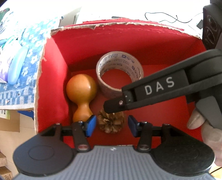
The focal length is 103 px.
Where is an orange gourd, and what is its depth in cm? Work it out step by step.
Pixel: (81, 94)
Edge pixels: (68, 98), (95, 96)
Apparent span = √((95 - 68)² + (98 - 96)²) = 27 px
Real span ≈ 4.6 cm
Distance from the camera = focal length × real span / apparent span = 103 × 4.6 / 27 = 17.5 cm
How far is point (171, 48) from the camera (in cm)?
18.6
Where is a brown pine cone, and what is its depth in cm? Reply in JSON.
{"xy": [111, 123], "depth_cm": 15.8}
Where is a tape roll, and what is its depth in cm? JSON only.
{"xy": [119, 72], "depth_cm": 23.3}
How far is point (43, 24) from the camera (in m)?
0.30
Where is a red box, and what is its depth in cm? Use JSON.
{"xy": [58, 77], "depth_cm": 14.0}
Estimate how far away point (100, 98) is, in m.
0.21
